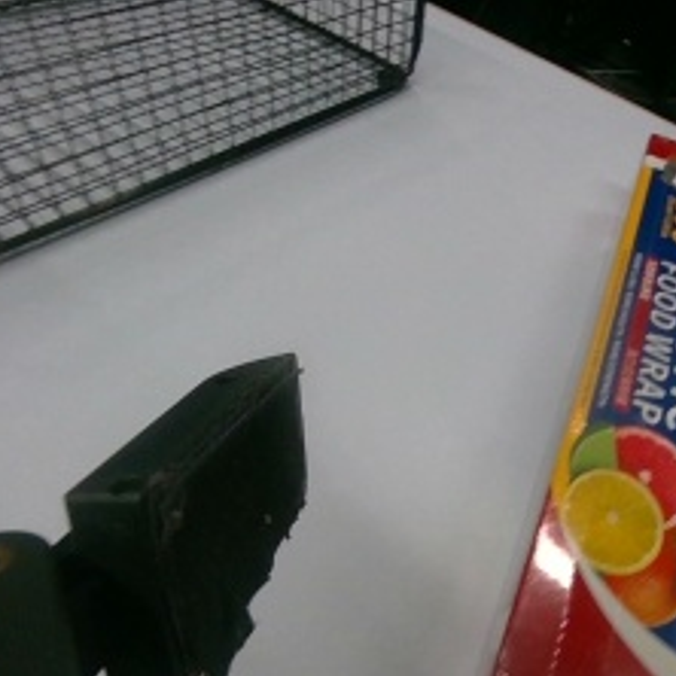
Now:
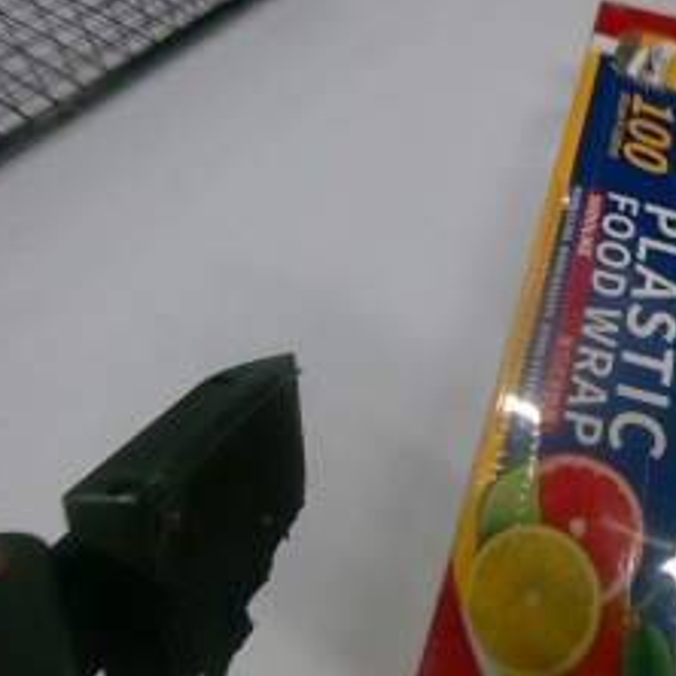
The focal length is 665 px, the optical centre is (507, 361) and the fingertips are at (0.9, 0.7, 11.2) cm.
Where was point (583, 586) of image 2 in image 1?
[650, 515]
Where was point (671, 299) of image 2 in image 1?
out of view
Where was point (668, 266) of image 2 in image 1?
out of view
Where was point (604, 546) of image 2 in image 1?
[665, 492]
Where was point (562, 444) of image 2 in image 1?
[632, 420]
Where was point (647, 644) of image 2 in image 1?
out of view
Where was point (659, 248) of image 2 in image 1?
out of view
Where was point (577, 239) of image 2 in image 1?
[639, 287]
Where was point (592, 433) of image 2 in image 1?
[654, 416]
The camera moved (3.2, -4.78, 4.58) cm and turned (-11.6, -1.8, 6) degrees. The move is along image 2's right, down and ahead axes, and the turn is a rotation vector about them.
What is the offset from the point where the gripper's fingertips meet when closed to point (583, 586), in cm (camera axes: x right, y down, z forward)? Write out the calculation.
Same point in image 1: (650, 515)
Lens distortion: small
With the camera's turn undone = (650, 515) rotated by (11.6, 1.8, -6) degrees = (677, 362)
Disparity in y = 362 - 586 = -224 px
Pixels from centre = 362 - 361 = 1 px
Depth = (focal length · move down - pixels from centre · move ahead) / disparity = (665 · (-4.78) - 1 · 4.58) / (-224) = (-3178.7 - 4.58) / (-224) = -3183.28 / (-224) = 14.2 cm
Right of the camera = (x - centre x) · depth / focal length = (583 - 507) · 14.2 / 665 = 1.6 cm
Down from the camera = (y - centre y) · depth / focal length = (586 - 361) · 14.2 / 665 = 4.8 cm
From the fingertips = (right, down, depth) - fingertips = (1.6, 4.8, 14.2) - (0.9, 0.7, 11.2) = (0.7, 4.1, 3.0) cm
Is that point where the fingertips would close? no
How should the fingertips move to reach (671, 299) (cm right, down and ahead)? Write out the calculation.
Same point in image 1: out of view, so can't triangulate
Depth ≈ 18.8 cm
Right of the camera = (x - centre x) · depth / focal length = (671 - 507) · 18.8 / 665 = 4.6 cm
Down from the camera = (y - centre y) · depth / focal length = (299 - 361) · 18.8 / 665 = -1.8 cm
From the fingertips = (right, down, depth) - fingertips = (4.6, -1.8, 18.8) - (0.9, 0.7, 11.2) = (3.7, -2.5, 7.6) cm
Is that point where the fingertips would close? no
